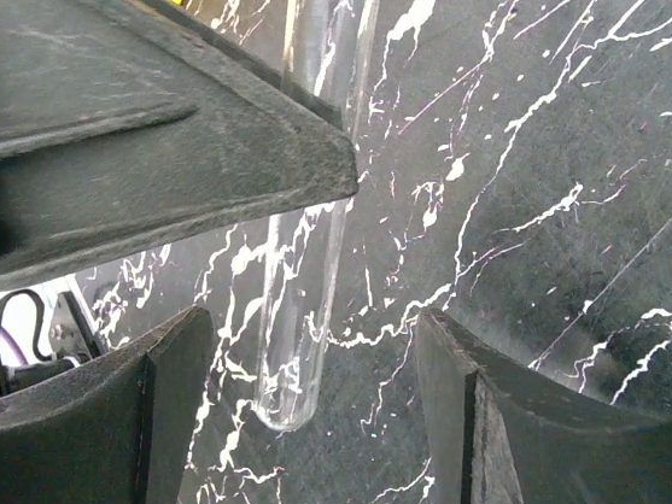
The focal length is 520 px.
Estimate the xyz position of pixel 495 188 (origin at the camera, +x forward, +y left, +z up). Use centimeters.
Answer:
(19.3, -5.9, 2.3)

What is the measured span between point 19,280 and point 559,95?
6.55 inches

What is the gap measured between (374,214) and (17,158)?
158mm

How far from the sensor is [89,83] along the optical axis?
0.302 feet

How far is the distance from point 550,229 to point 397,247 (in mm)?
66

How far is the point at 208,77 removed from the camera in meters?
0.095

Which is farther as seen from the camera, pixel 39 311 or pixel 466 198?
pixel 39 311

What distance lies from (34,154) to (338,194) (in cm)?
5.7

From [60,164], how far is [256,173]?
0.036 metres

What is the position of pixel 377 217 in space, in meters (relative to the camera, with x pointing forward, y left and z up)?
(0.233, -0.018, 0.015)

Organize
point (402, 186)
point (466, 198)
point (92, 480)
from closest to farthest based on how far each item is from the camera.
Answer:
1. point (92, 480)
2. point (466, 198)
3. point (402, 186)

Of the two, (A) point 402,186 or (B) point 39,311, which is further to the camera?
(B) point 39,311

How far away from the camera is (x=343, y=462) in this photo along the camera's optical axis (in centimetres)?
25.2

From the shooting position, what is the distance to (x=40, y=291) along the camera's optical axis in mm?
548

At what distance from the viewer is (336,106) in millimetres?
111

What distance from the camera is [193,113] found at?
97mm

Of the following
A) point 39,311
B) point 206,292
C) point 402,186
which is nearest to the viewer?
point 402,186

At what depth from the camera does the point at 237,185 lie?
103mm

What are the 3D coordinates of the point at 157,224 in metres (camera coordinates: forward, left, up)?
(0.102, 0.035, 0.005)

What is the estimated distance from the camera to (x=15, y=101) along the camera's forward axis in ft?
0.299

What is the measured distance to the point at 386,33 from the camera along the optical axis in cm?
22.6

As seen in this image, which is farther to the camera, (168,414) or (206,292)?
(206,292)

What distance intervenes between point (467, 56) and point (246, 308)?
0.180 m
